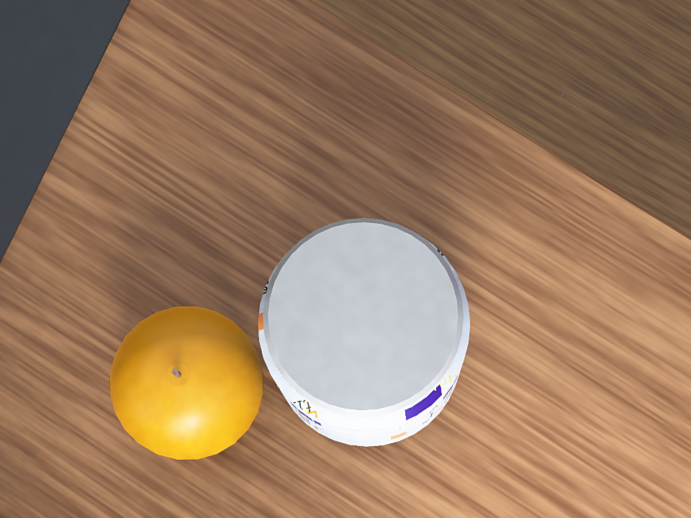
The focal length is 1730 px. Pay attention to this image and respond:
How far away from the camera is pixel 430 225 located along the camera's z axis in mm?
738

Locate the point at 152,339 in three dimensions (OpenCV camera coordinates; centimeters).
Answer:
(-7.6, 3.2, 67.9)

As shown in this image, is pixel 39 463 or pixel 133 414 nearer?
pixel 133 414

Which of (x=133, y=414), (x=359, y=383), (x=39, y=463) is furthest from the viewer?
(x=39, y=463)

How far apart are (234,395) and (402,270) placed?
0.098m

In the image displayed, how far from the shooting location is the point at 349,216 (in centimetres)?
74.0

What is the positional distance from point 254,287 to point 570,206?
13.9 centimetres

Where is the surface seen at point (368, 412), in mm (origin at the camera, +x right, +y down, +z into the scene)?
(8, 55, 615)

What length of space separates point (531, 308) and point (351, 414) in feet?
0.466

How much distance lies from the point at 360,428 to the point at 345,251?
66mm

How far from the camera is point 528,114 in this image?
1.490m

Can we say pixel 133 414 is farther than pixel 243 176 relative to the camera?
No

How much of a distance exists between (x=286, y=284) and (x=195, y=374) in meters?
0.071

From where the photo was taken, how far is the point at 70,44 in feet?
2.477

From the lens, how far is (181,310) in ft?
2.270

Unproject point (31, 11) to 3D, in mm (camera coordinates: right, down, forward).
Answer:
(-138, -109, 758)

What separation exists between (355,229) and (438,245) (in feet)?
0.380

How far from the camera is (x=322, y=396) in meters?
0.616

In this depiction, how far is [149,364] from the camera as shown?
67.5 cm

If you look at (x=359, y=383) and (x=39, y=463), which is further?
(x=39, y=463)

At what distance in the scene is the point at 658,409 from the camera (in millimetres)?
721

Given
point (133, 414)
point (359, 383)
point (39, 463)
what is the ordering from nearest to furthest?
point (359, 383)
point (133, 414)
point (39, 463)

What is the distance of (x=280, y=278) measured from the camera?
2.047ft
